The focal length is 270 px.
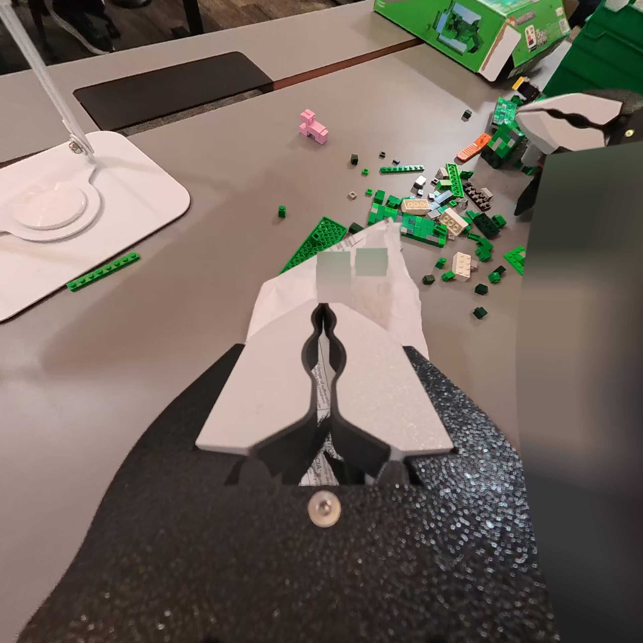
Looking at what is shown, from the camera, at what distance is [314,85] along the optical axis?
42.8 centimetres

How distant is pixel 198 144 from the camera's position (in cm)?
34.6

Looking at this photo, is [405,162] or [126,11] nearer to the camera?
[405,162]

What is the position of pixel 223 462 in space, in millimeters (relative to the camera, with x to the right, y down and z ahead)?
(-22, 32, 61)

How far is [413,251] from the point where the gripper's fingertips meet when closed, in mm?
221

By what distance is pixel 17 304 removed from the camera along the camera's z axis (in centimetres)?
23.5

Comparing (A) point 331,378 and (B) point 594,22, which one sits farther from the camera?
(B) point 594,22

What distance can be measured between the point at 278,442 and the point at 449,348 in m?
0.25

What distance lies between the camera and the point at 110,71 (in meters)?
0.38

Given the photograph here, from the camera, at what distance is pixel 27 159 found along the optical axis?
0.30 m

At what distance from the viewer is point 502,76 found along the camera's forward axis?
51.0cm

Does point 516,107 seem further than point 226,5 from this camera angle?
No

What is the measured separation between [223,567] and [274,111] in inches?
19.39

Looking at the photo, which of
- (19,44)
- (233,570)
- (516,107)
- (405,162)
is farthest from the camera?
(516,107)

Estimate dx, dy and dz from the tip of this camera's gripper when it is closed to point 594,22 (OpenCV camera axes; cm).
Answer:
(40.0, -42.9, 25.2)

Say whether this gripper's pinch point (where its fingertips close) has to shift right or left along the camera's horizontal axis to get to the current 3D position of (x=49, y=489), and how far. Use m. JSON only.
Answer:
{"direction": "left", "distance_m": 0.193}

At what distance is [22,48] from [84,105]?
160mm

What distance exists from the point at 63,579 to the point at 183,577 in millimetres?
22

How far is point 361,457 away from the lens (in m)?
0.07

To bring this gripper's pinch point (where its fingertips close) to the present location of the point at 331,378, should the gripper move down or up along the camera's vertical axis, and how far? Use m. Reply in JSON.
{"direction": "down", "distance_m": 0.060}

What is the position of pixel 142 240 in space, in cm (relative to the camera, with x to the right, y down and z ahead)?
(-18.7, -8.4, 28.1)

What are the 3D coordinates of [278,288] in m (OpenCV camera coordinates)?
(-0.035, -0.027, 0.219)

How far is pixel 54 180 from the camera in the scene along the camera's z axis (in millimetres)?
287

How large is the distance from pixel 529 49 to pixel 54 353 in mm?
808

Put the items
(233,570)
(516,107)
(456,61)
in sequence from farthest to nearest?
(456,61)
(516,107)
(233,570)

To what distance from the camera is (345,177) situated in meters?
0.36

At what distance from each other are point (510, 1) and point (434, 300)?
0.58 meters
